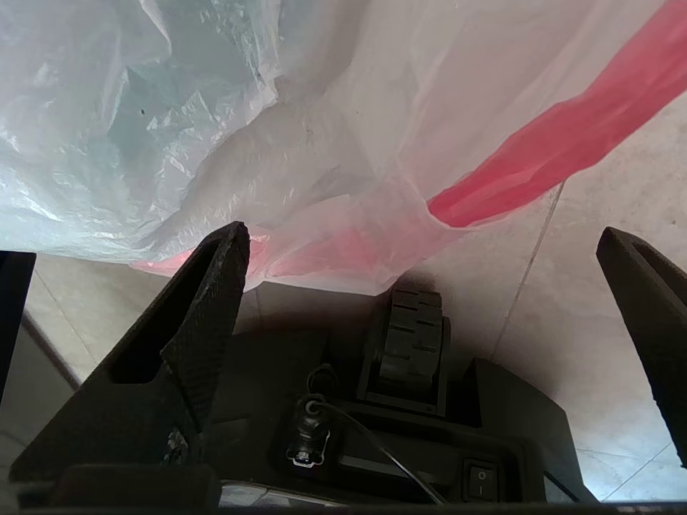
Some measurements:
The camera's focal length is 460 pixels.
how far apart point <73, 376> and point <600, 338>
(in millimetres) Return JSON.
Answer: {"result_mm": 802}
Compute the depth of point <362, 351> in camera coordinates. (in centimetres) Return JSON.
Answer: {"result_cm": 55.9}
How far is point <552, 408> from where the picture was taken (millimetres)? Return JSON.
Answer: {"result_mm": 524}
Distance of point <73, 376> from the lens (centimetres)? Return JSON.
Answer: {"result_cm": 79.7}
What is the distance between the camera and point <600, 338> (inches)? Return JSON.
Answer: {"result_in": 20.9}
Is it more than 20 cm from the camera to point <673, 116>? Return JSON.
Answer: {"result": true}
